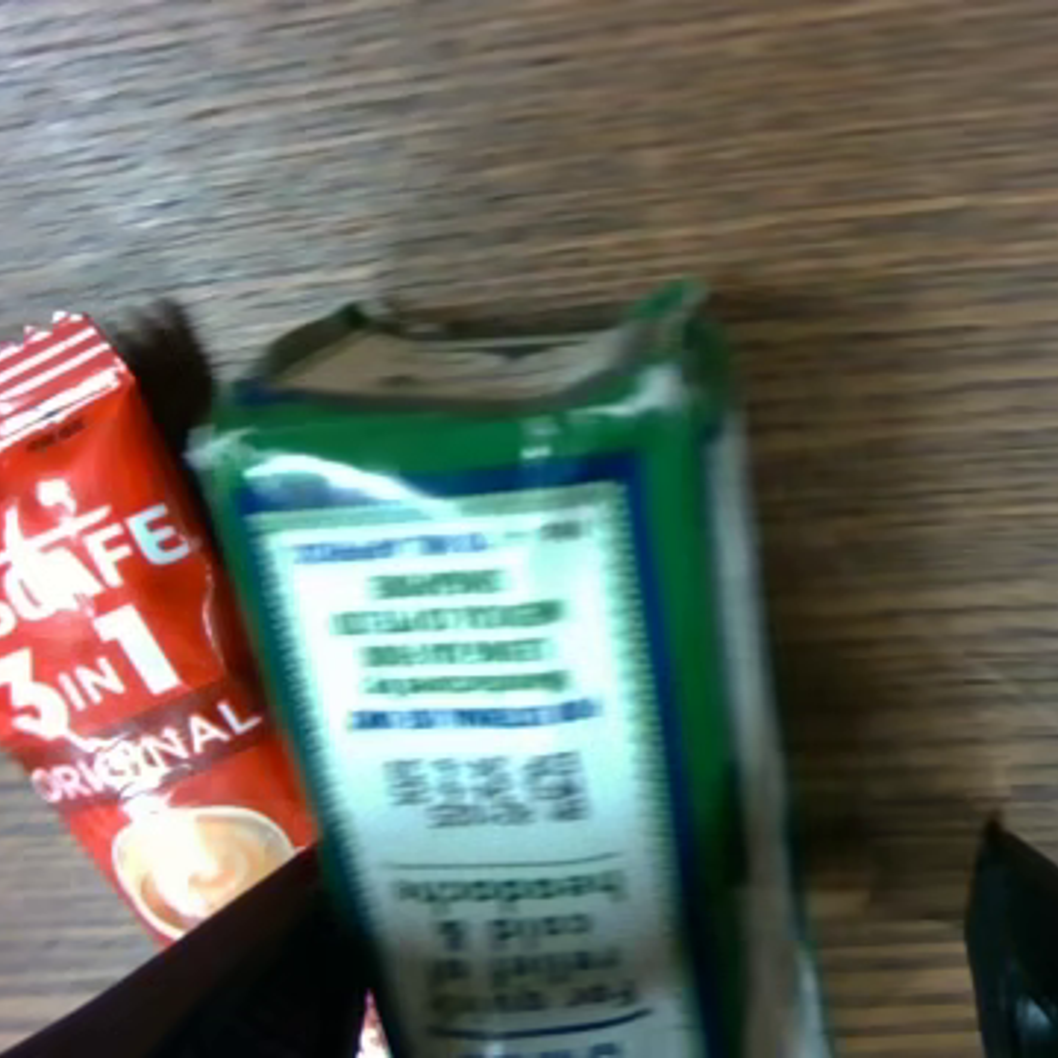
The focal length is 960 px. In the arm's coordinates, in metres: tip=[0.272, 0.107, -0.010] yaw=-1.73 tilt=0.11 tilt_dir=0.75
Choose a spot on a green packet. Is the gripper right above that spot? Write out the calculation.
Green packet: pixel (477, 489)
Where the gripper would land: (671, 875)
Error right in the picture ≈ -0.011 m
Error up in the picture ≈ 0.047 m
Picture right, in the arm's axes = (cos(yaw), sin(yaw)) = (cos(-1.73), sin(-1.73)) = (-0.159, -0.987)
Picture up, in the arm's axes = (-sin(yaw), cos(yaw)) = (0.987, -0.159)
Move = error right × picture right + error up × picture up = -0.011 × (-0.159, -0.987) + 0.047 × (0.987, -0.159) = (0.048, 0.003) m
Target = tip + move = (0.272, 0.107) + (0.048, 0.003) = (0.320, 0.110) m
Length of the move = √(0.048² + 0.003²) = 0.048 m
Lined up (within 0.02 m)? 0.048 ≥ 0.02, so no
